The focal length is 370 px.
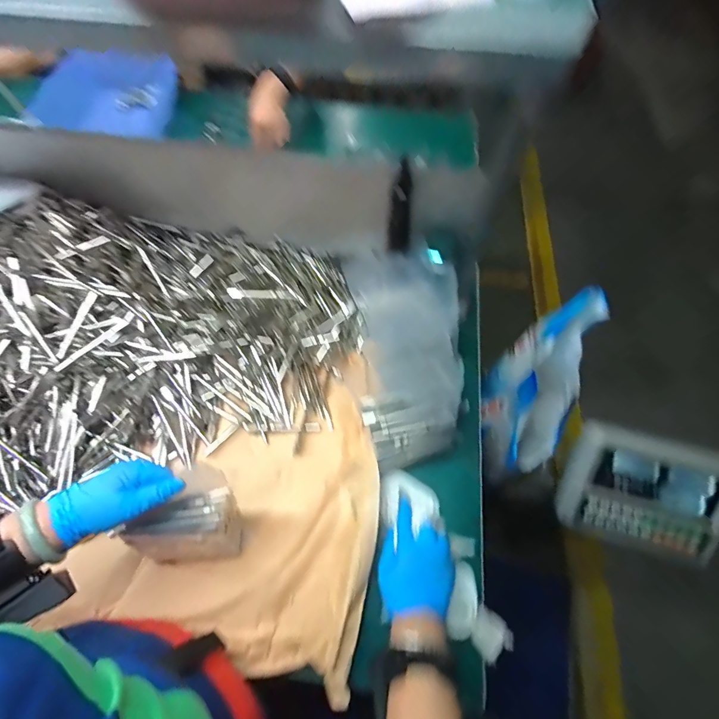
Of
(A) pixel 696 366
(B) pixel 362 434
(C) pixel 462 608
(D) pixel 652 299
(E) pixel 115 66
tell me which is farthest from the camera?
(D) pixel 652 299

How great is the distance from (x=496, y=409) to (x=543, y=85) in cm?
203.5

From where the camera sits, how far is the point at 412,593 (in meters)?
0.446

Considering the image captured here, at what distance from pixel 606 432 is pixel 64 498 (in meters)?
0.743

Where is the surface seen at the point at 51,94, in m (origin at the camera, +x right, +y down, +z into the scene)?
(-0.794, -0.684, 0.965)

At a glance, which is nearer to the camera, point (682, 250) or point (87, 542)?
point (87, 542)

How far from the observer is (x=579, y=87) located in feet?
6.972

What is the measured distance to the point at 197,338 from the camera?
616mm

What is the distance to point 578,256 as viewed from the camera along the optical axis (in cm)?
231.5

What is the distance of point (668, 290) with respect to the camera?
6.713 feet

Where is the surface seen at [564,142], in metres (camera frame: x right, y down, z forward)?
(1.221, -1.292, 2.230)

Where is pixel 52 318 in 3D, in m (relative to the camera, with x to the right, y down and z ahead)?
(-0.468, -0.062, 0.571)

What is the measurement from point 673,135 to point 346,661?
9.110ft

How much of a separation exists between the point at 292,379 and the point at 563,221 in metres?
2.394

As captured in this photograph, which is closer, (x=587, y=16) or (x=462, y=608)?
(x=587, y=16)

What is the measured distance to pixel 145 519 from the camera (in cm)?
42.1

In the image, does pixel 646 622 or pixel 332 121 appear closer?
pixel 332 121

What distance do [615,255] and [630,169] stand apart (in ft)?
1.547

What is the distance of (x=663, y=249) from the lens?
81.17 inches

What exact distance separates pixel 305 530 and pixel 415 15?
55.4 cm

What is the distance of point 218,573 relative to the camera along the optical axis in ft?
1.597

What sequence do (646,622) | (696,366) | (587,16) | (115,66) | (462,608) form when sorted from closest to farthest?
1. (587,16)
2. (462,608)
3. (115,66)
4. (646,622)
5. (696,366)

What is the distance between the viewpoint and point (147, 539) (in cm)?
42.8
